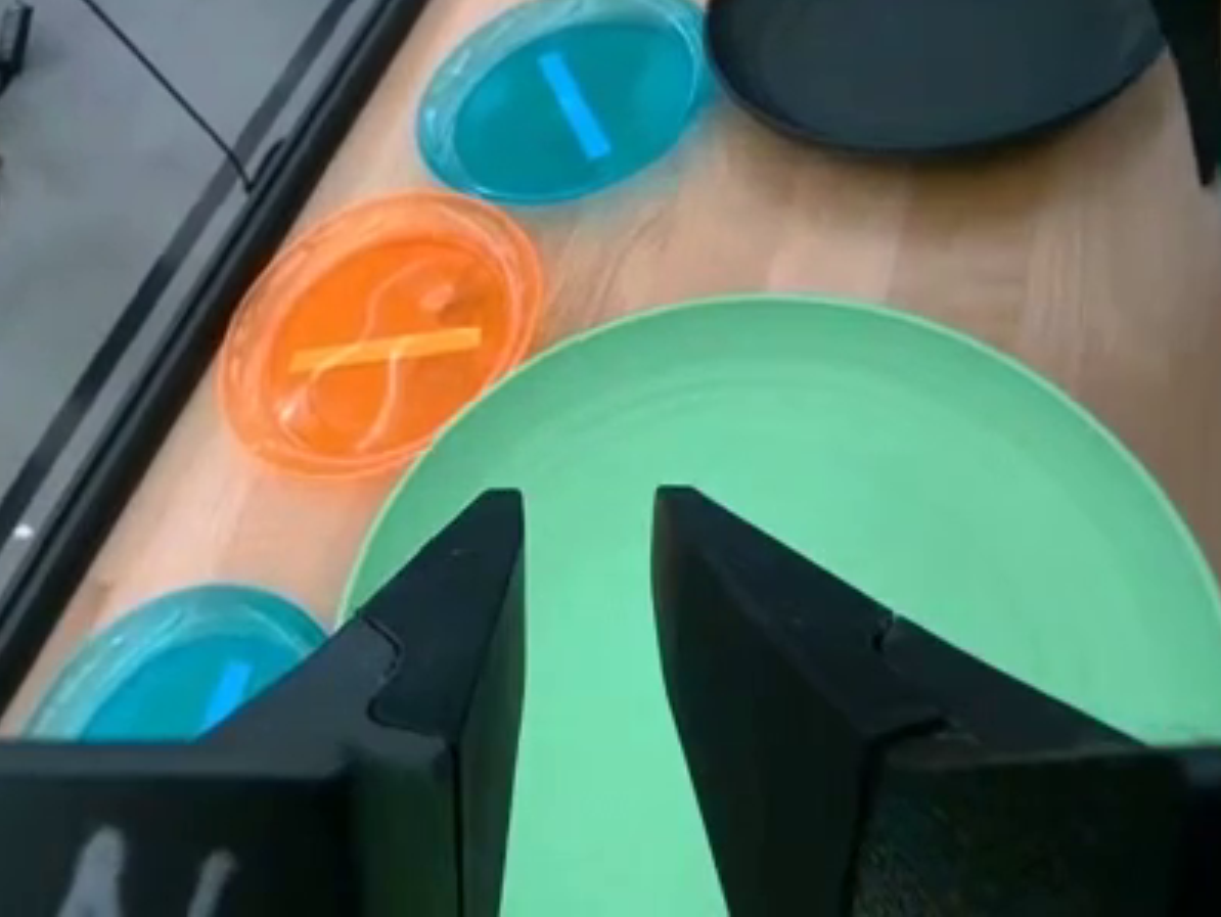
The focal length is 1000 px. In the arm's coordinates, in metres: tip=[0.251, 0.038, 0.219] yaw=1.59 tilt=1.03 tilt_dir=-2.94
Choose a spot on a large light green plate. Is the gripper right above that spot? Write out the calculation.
Large light green plate: at (832, 412)
Spot straight below the gripper: (766, 910)
Gap right in the picture: about 0.050 m
Gap up in the picture: about 0.149 m
Picture right, in the arm's axes = (cos(yaw), sin(yaw)) = (cos(1.59), sin(1.59)) = (-0.019, 1.000)
Picture up, in the arm's axes = (-sin(yaw), cos(yaw)) = (-1.000, -0.019)
Move = gap right * picture right + gap up * picture up = 0.050 * (-0.019, 1.000) + 0.149 * (-1.000, -0.019) = (-0.150, 0.047) m
New position = tip + move = (0.251, 0.038) + (-0.150, 0.047) = (0.101, 0.085) m
Length of the move = sqrt((-0.150)^2 + 0.047^2) = 0.157 m
Lined up (within 0.02 m)? 0.157 >= 0.02, so no
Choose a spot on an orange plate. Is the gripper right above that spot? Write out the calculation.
Orange plate: at (397, 292)
Spot straight below the gripper: (766, 910)
Gap right in the picture: about -0.129 m
Gap up in the picture: about 0.273 m
Picture right, in the arm's axes = (cos(yaw), sin(yaw)) = (cos(1.59), sin(1.59)) = (-0.019, 1.000)
Picture up, in the arm's axes = (-sin(yaw), cos(yaw)) = (-1.000, -0.019)
Move = gap right * picture right + gap up * picture up = -0.129 * (-0.019, 1.000) + 0.273 * (-1.000, -0.019) = (-0.271, -0.134) m
New position = tip + move = (0.251, 0.038) + (-0.271, -0.134) = (-0.020, -0.096) m
Length of the move = sqrt((-0.271)^2 + (-0.134)^2) = 0.302 m
Lined up (within 0.02 m)? 0.302 >= 0.02, so no
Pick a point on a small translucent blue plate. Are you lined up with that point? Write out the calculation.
Small translucent blue plate: at (575, 87)
Spot straight below the gripper: (766, 910)
Gap right in the picture: about -0.032 m
Gap up in the picture: about 0.385 m
Picture right, in the arm's axes = (cos(yaw), sin(yaw)) = (cos(1.59), sin(1.59)) = (-0.019, 1.000)
Picture up, in the arm's axes = (-sin(yaw), cos(yaw)) = (-1.000, -0.019)
Move = gap right * picture right + gap up * picture up = -0.032 * (-0.019, 1.000) + 0.385 * (-1.000, -0.019) = (-0.384, -0.039) m
New position = tip + move = (0.251, 0.038) + (-0.384, -0.039) = (-0.133, -0.001) m
Length of the move = sqrt((-0.384)^2 + (-0.039)^2) = 0.386 m
Lined up (within 0.02 m)? 0.386 >= 0.02, so no
